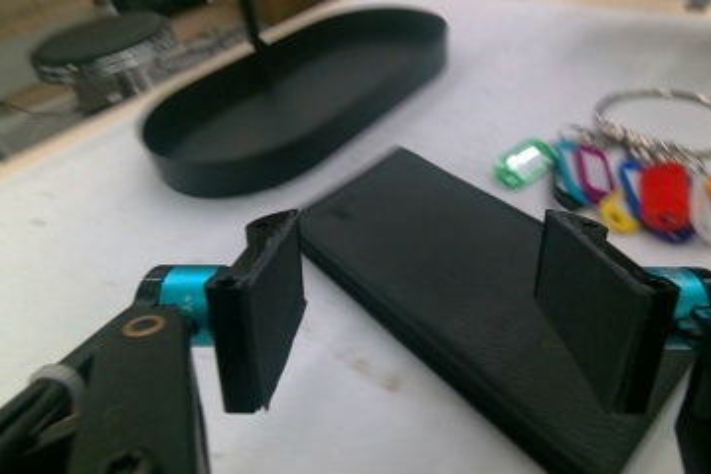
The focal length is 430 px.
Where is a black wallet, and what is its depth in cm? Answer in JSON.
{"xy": [419, 241], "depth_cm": 21.8}
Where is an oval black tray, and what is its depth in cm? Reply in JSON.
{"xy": [241, 131], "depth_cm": 34.8}
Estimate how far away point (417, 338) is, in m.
0.187
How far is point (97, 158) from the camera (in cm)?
34.7
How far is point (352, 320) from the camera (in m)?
0.207
